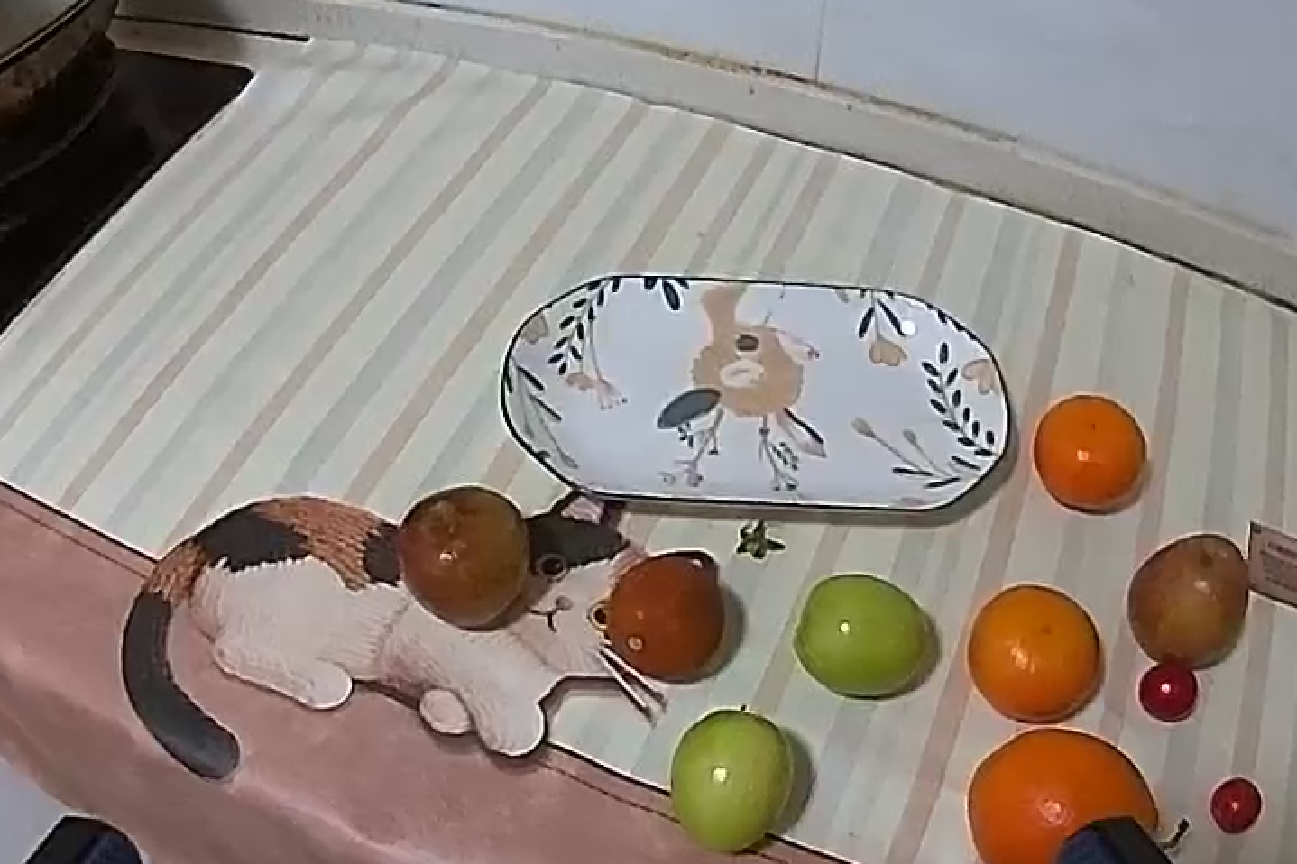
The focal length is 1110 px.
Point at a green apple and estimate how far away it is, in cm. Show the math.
Location: (729, 787)
Endpoints: (709, 846), (753, 713)
Size in pixels = sqrt((753 - 709)^2 + (846 - 713)^2) = 140 px
Physical size ≈ 5.9 cm
Depth = focal length * physical size / size in pixels = 1110 * 5.9 / 140 = 46.8 cm
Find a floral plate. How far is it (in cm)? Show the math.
Location: (650, 388)
Endpoints: (502, 379), (1008, 407)
Size in pixels = sqrt((1008 - 502)^2 + (407 - 379)^2) = 507 px
Physical size ≈ 27.7 cm
Depth = focal length * physical size / size in pixels = 1110 * 27.7 / 507 = 60.6 cm
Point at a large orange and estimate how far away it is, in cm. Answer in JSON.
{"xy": [1039, 787], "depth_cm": 41.6}
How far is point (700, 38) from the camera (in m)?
0.73
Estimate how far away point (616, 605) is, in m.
0.50
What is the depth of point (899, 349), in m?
0.61
